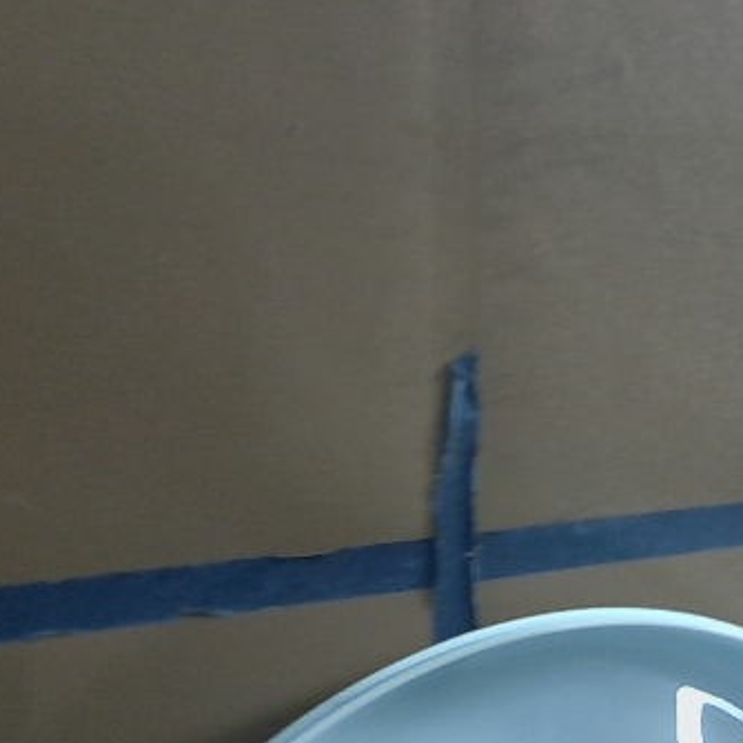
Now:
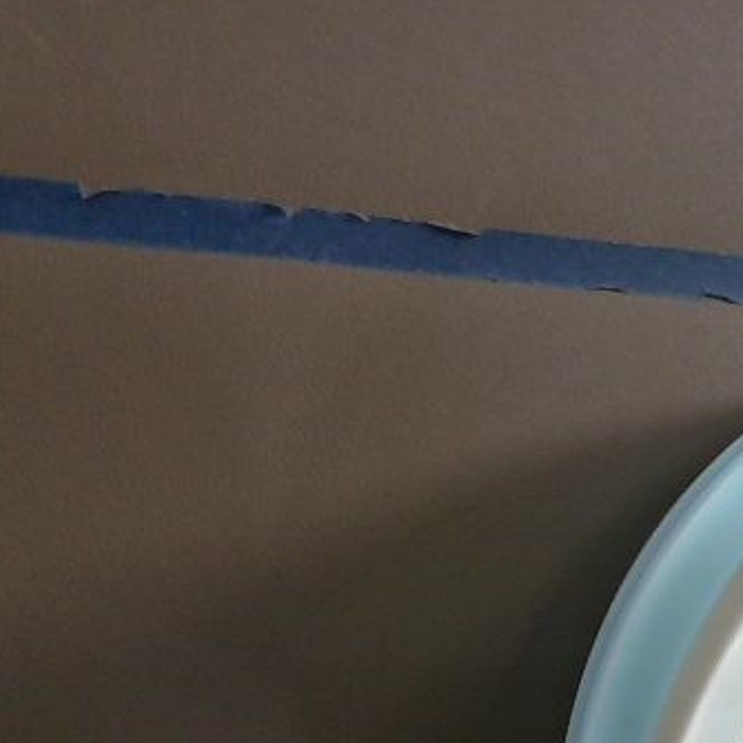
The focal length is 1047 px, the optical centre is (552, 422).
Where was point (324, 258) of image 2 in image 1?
out of view
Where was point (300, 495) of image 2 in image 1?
out of view
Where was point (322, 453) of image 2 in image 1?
out of view
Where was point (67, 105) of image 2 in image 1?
out of view
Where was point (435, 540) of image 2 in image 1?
out of view
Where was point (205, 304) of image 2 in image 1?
out of view
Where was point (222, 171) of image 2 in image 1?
out of view
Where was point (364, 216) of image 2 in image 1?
out of view
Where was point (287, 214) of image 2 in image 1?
out of view
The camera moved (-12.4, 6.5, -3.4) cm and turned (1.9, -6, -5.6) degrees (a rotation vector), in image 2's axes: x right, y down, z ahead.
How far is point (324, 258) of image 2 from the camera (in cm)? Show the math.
Match in image 1: out of view, so can't triangulate
Depth by eye ≈ 19.3 cm
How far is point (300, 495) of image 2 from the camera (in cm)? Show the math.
Match in image 1: out of view, so can't triangulate
Depth by eye ≈ 19.5 cm
